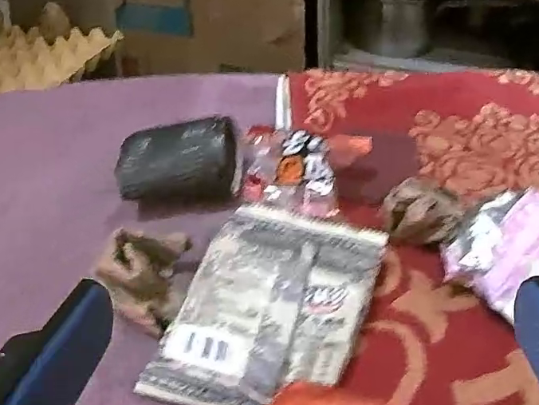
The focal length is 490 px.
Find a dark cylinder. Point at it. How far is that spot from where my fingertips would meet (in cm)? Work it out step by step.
Where the fingertips would meet: at (309, 275), depth: about 13.1 cm
Dark cylinder: at (179, 169), depth: about 31.3 cm
Forward = object depth - fingertip depth = 31.3 - 13.1 = 18.2 cm
Right of the fingertips: about -8.5 cm
Down from the fingertips: about -2.0 cm
Total distance = sqrt(forward^2 + right^2 + down^2) = sqrt(18.2^2 + (-8.5)^2 + (-2.0)^2) = 20.2 cm
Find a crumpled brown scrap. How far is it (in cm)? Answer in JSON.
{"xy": [143, 269], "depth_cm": 23.9}
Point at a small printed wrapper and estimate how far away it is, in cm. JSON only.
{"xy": [299, 169], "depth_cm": 28.7}
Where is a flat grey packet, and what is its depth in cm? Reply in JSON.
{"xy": [271, 317], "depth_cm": 22.9}
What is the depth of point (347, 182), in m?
0.34
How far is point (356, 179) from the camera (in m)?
0.35
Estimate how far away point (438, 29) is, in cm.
106.9
